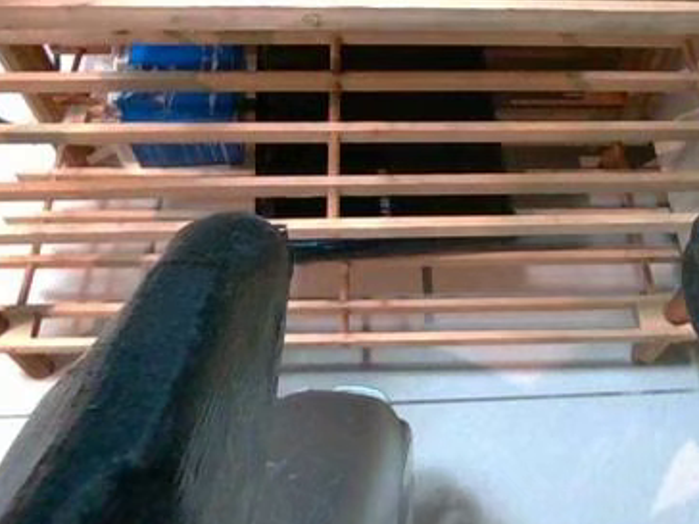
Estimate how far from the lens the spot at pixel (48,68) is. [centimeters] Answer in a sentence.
Measured from the camera, the spot at pixel (48,68) is 67.7 centimeters away.

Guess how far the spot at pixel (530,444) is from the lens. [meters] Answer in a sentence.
The spot at pixel (530,444) has a depth from the camera of 0.725 meters.

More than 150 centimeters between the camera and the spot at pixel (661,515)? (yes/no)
no

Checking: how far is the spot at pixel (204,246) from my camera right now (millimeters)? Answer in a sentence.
The z-distance from the camera to the spot at pixel (204,246) is 82 millimeters.

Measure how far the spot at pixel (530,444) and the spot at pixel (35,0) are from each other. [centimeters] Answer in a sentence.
A string stretched from the spot at pixel (530,444) to the spot at pixel (35,0) would measure 57.3 centimeters.

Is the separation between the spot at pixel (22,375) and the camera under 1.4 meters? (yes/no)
yes

